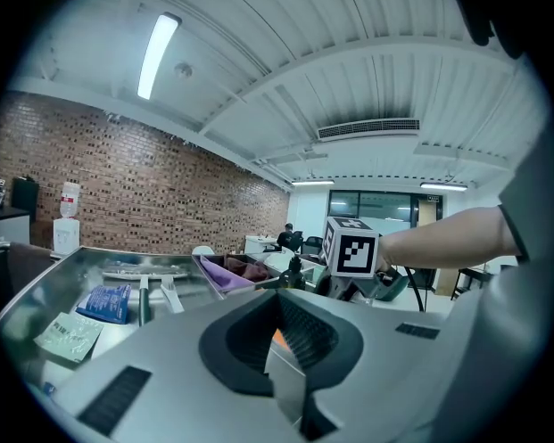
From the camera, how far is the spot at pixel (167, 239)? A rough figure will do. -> Around 8 feet.
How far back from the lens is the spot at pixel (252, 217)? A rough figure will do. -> Around 14 feet.
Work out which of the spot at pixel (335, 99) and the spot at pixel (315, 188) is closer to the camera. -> The spot at pixel (335, 99).
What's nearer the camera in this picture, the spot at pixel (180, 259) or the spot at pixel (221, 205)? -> The spot at pixel (180, 259).
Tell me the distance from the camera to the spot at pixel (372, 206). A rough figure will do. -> Around 13 feet.
